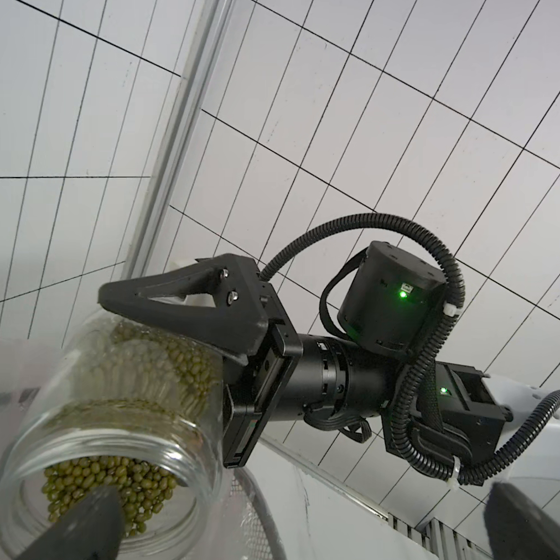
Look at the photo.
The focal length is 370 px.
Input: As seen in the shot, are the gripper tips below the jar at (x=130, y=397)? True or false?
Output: true
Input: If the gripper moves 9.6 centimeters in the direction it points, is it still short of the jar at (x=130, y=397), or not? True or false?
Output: false
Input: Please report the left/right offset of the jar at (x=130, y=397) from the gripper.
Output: 6.6 centimeters left
